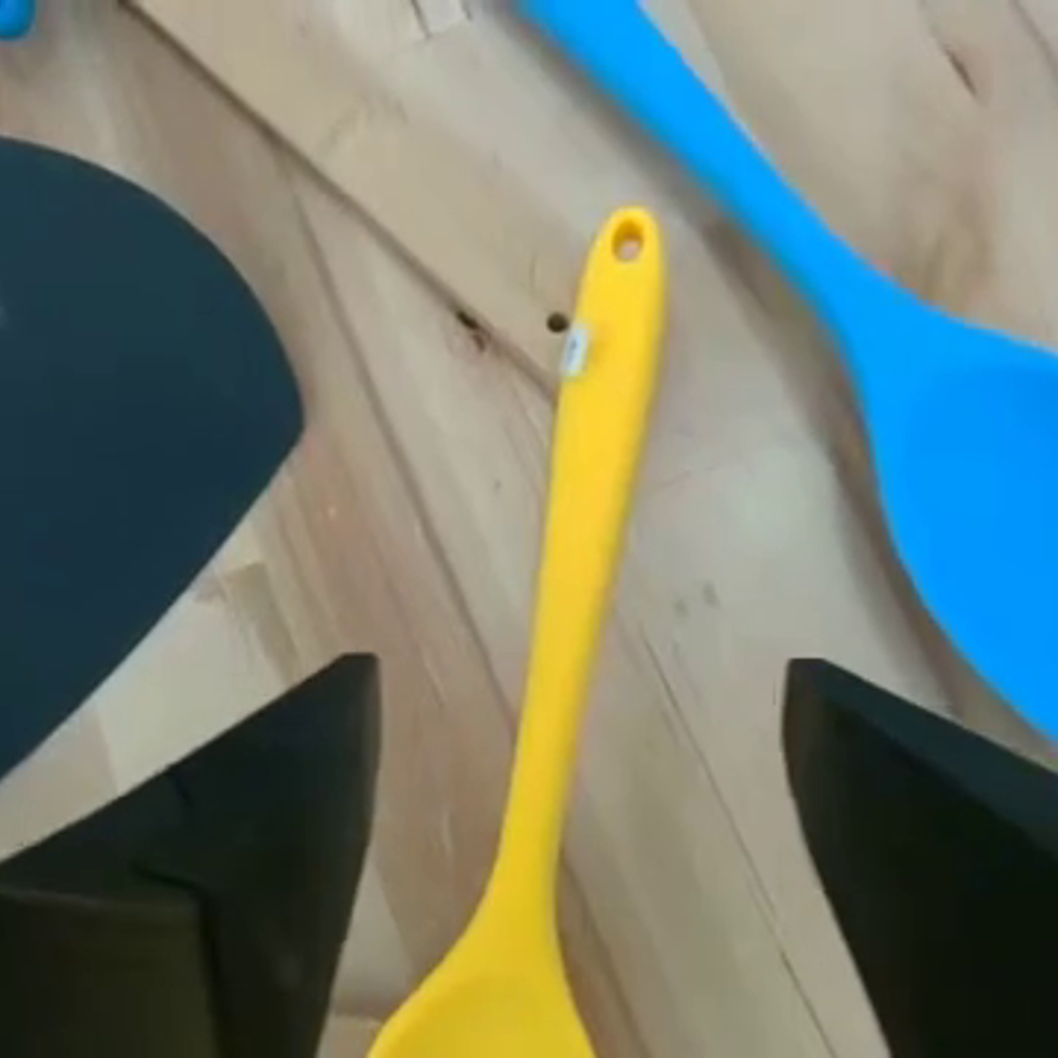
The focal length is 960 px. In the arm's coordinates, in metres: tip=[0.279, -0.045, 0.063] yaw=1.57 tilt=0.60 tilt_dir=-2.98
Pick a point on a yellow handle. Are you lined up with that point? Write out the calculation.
Yellow handle: at (568, 559)
Where the gripper would land if lowered vertically: (590, 717)
Offset right in the picture ≈ -0.004 m
Offset up in the picture ≈ 0.028 m
Picture right, in the arm's axes = (cos(yaw), sin(yaw)) = (cos(1.57), sin(1.57)) = (0.001, 1.000)
Picture up, in the arm's axes = (-sin(yaw), cos(yaw)) = (-1.000, 0.001)
Move = offset right * picture right + offset up * picture up = -0.004 * (0.001, 1.000) + 0.028 * (-1.000, 0.001) = (-0.028, -0.004) m
Goal = tip + move = (0.279, -0.045) + (-0.028, -0.004) = (0.251, -0.049) m
Distance to move = sqrt((-0.028)^2 + (-0.004)^2) = 0.028 m
Lined up (within 0.02 m)? 0.028 >= 0.02, so no
